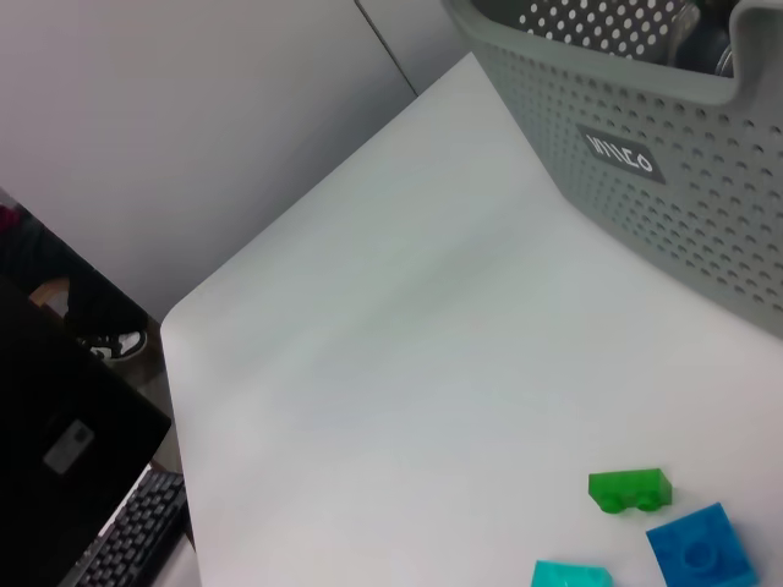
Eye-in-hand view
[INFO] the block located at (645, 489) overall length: 33 mm.
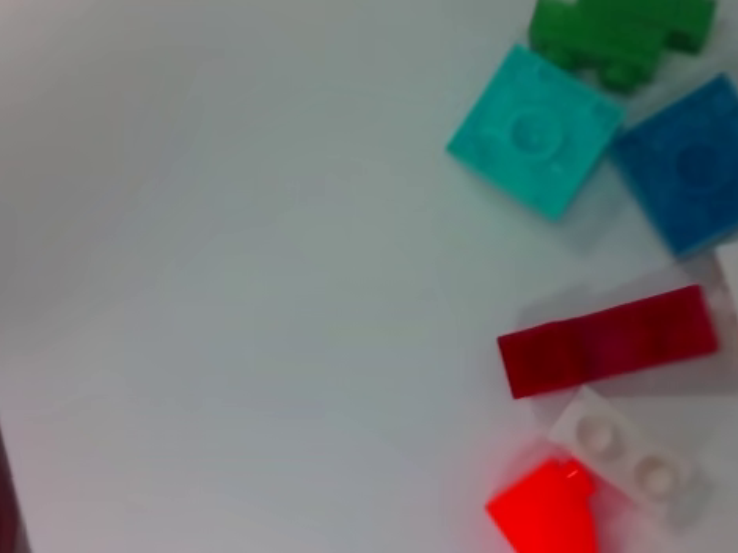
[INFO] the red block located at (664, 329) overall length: 48 mm.
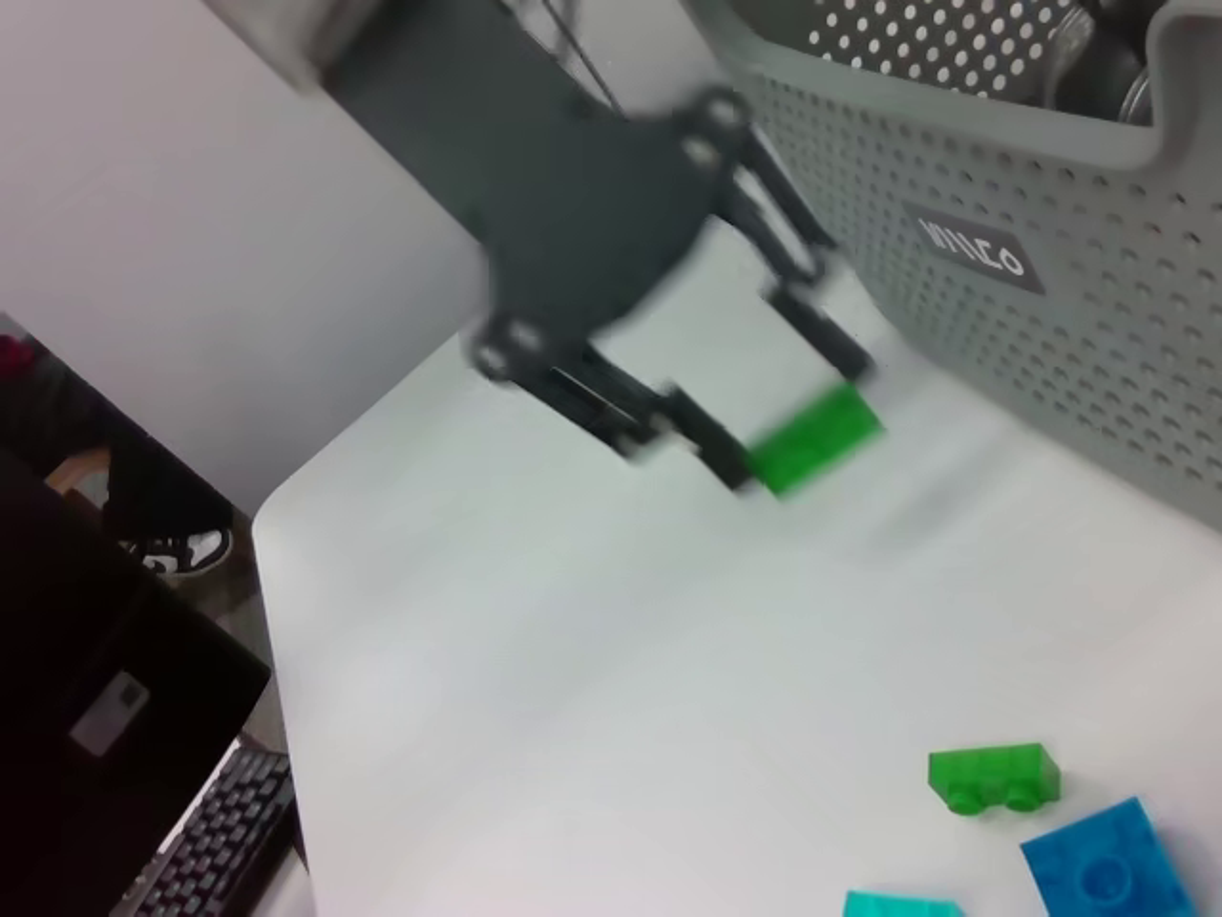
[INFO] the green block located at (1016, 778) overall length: 33 mm.
